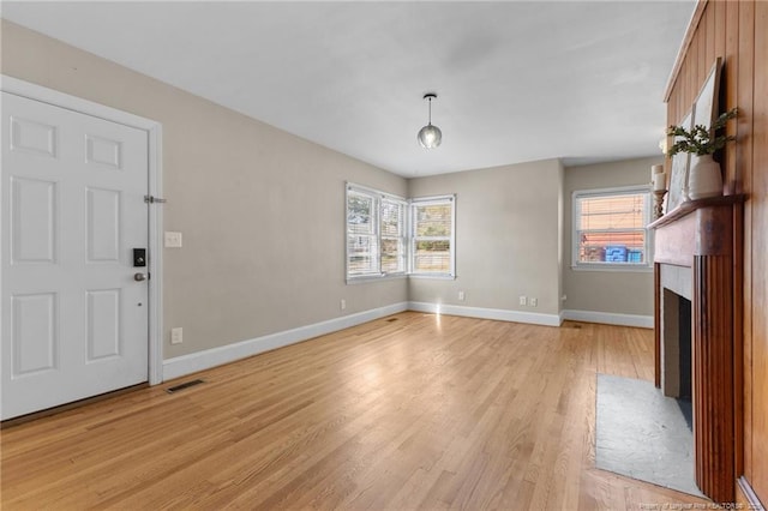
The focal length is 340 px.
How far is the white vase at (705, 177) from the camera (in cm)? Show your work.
Edges: (705, 154), (705, 198)
Physical span ≈ 18.9 cm
Span in the image = 198 - 154 = 44 px
Distance from the camera = focal length × physical span / span in the image = 340 × 18.9 / 44 = 146.0 cm
